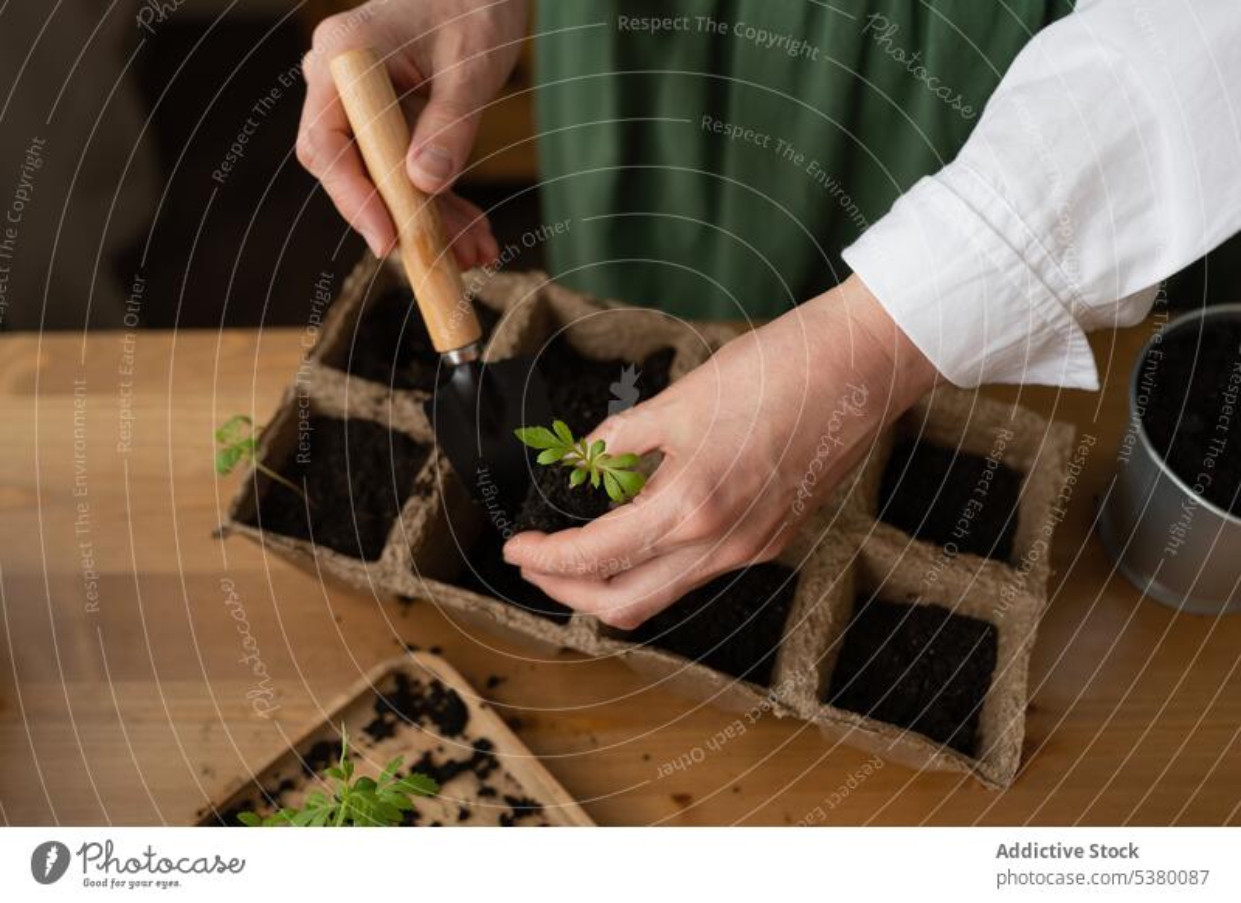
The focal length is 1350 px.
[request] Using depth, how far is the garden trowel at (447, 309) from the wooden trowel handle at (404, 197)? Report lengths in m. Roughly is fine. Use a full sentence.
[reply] In the real scene, the garden trowel at (447, 309) and the wooden trowel handle at (404, 197) are separated by 0.05 m, point to point.
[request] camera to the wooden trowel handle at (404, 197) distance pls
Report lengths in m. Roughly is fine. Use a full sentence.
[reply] From where the picture was taken, the wooden trowel handle at (404, 197) is about 0.59 m away.
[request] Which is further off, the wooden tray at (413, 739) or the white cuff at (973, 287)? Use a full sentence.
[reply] Given the wooden tray at (413, 739) and the white cuff at (973, 287), the farther one from the lens is the wooden tray.
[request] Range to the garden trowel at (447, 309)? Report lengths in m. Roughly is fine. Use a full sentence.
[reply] The garden trowel at (447, 309) lies at roughly 0.60 m from the camera.
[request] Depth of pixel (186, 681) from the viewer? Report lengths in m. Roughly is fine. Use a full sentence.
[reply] From the viewpoint of this photo, pixel (186, 681) is 0.68 m away.
